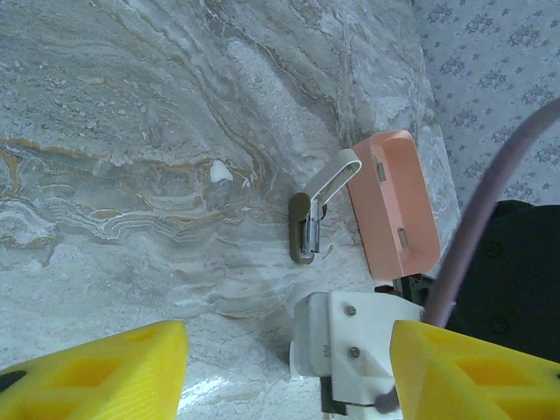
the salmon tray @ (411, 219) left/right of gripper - right
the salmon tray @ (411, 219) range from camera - 48.3 cm
